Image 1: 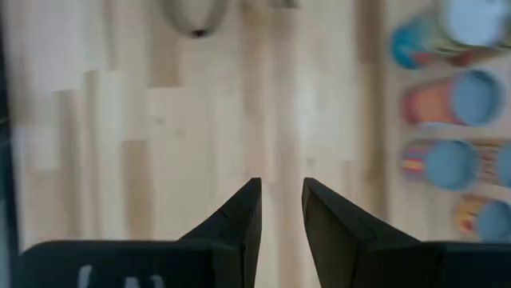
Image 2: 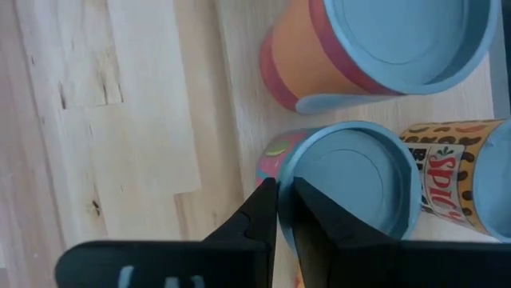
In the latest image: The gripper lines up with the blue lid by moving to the right.
